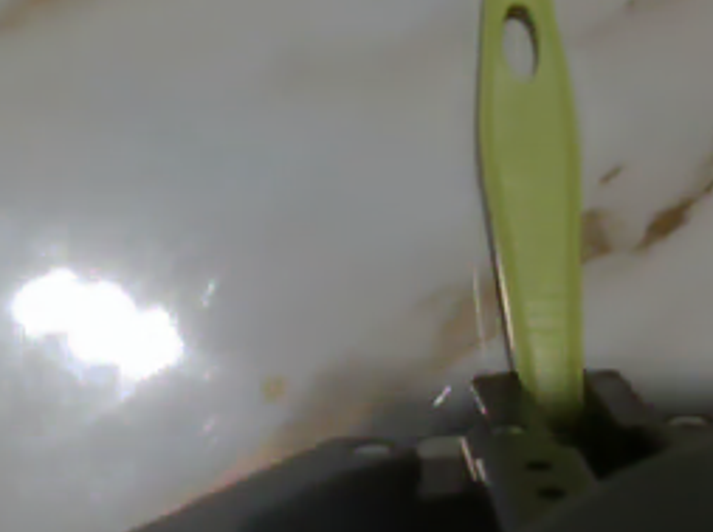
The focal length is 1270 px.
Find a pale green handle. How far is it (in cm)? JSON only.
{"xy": [525, 119], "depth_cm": 21.9}
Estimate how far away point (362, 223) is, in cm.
22.4
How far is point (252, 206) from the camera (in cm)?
22.3
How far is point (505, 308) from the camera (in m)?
0.201
